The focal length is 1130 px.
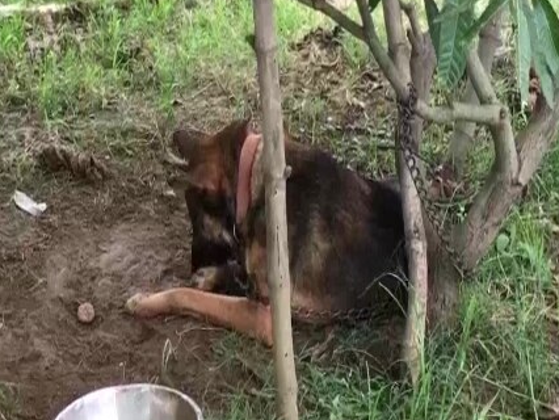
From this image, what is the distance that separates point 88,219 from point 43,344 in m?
0.56

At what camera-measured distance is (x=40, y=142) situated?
140 inches

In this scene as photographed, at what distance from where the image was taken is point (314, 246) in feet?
9.37

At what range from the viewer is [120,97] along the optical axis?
12.4ft

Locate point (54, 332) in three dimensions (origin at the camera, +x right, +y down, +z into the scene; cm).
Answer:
(-57, 31, 286)

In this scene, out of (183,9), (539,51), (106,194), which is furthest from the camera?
(183,9)

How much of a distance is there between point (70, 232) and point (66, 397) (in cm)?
69

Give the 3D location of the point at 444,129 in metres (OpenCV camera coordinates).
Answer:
(0.51, -0.25, 3.53)

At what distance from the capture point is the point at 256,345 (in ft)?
9.20

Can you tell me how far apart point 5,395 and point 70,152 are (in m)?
0.99

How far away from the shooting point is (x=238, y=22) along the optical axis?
4071 millimetres

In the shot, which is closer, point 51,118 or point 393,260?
point 393,260

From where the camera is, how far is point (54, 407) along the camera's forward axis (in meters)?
2.63

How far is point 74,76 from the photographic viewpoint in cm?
381

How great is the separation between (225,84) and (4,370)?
141 cm

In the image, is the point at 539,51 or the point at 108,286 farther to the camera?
the point at 108,286

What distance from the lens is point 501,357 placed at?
2.72m

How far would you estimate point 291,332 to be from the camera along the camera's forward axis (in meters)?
2.63

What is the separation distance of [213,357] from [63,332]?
40cm

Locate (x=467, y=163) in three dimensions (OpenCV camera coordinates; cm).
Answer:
(55, -14, 330)

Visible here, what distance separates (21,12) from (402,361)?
2.15 metres

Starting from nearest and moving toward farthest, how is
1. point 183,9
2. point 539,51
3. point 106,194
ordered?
point 539,51 → point 106,194 → point 183,9
